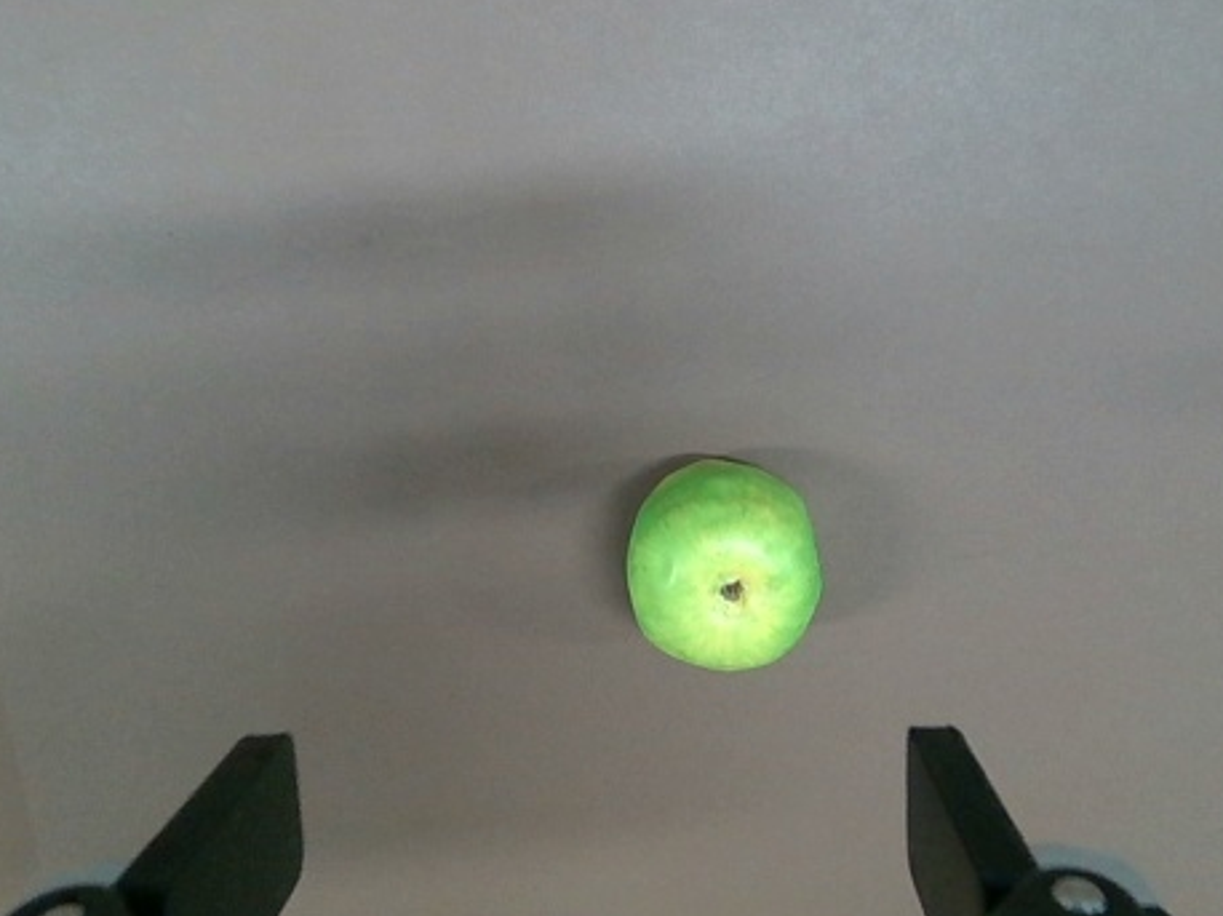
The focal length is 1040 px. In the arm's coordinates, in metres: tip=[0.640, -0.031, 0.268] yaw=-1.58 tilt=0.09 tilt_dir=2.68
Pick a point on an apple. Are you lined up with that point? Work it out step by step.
Apple: at (727, 583)
Going straight down, the gripper lands at: (665, 386)
Error right in the image ≈ 0.025 m
Error up in the image ≈ -0.061 m
Image right, in the arm's axes = (cos(yaw), sin(yaw)) = (cos(-1.58), sin(-1.58)) = (-0.009, -1.000)
Image up, in the arm's axes = (-sin(yaw), cos(yaw)) = (1.000, -0.009)
Move = error right × image right + error up × image up = 0.025 × (-0.009, -1.000) + (-0.061) × (1.000, -0.009) = (-0.061, -0.024) m
Goal = tip + move = (0.640, -0.031) + (-0.061, -0.024) = (0.579, -0.055) m
Distance to move = √((-0.061)² + (-0.024)²) = 0.066 m
Lined up (within 0.02 m)? 0.066 ≥ 0.02, so no
